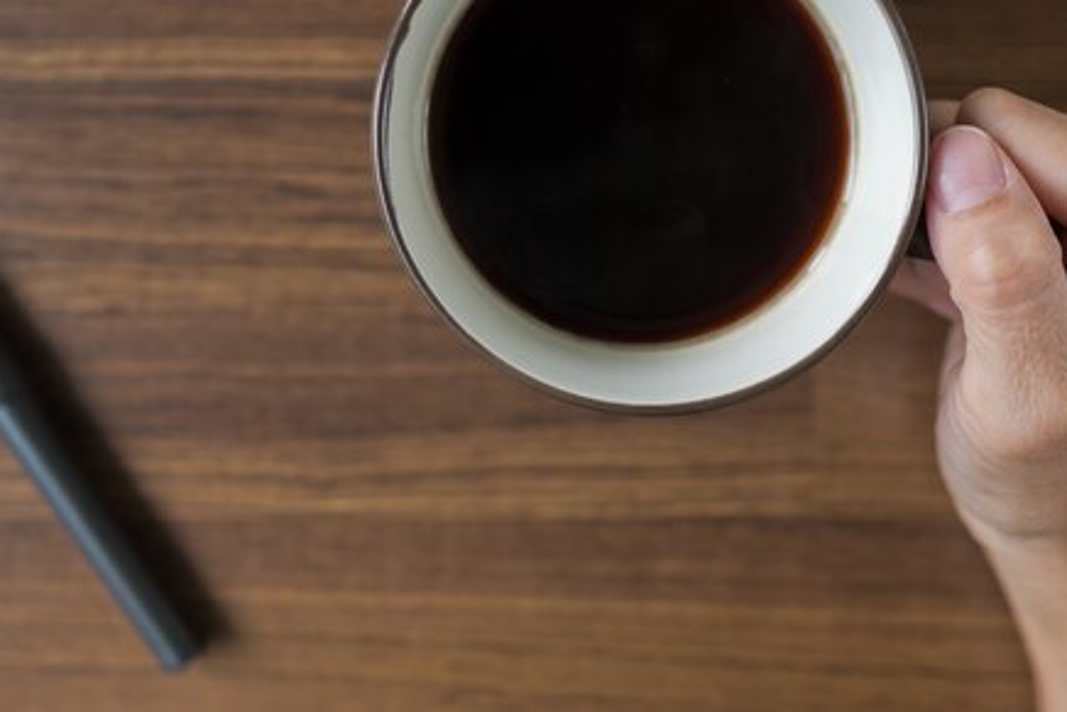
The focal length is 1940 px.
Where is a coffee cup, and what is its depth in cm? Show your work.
Location: (852, 194)
Endpoints: (407, 3), (892, 267)
Apparent size = sqrt((892 - 407)**2 + (267 - 3)**2) = 552 px
Real size ~ 10.0 cm
Depth = focal length * real size / apparent size = 1940 * 10.0 / 552 = 35.1 cm
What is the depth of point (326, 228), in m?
0.40
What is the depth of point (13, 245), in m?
0.41
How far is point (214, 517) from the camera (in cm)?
40.7
